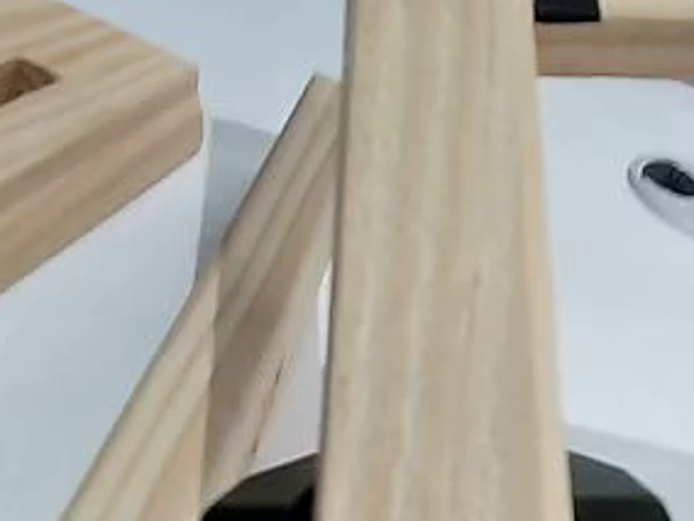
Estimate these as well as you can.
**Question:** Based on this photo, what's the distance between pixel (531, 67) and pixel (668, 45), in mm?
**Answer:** Approximately 50 millimeters.

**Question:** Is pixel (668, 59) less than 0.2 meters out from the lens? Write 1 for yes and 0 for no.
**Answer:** 1

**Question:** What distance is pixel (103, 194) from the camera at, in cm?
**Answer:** Approximately 20.5 centimeters.

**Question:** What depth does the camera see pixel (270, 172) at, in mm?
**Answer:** Approximately 202 millimeters.

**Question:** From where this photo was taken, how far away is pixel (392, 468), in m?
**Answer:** Approximately 0.067 meters.

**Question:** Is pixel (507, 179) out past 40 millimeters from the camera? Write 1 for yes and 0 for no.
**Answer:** 1

